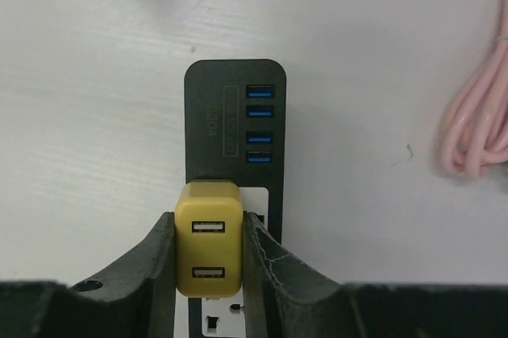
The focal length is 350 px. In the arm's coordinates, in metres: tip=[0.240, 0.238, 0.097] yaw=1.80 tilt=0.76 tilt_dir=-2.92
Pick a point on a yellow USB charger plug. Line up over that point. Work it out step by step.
Yellow USB charger plug: at (210, 251)
Going straight down, the gripper lands at: (209, 218)
Offset right in the picture ≈ 0.000 m
Offset up in the picture ≈ -0.007 m
Picture right, in the arm's axes = (cos(yaw), sin(yaw)) = (cos(1.80), sin(1.80)) = (-0.227, 0.974)
Picture up, in the arm's axes = (-sin(yaw), cos(yaw)) = (-0.974, -0.227)
Move = offset right · picture right + offset up · picture up = 0.000 · (-0.227, 0.974) + (-0.007) · (-0.974, -0.227) = (0.007, 0.002) m
Target = tip + move = (0.240, 0.238) + (0.007, 0.002) = (0.247, 0.240) m
Distance to move = √(0.007² + 0.002²) = 0.007 m
Lined up to begin with (within 0.02 m)? 0.007 < 0.02, so yes
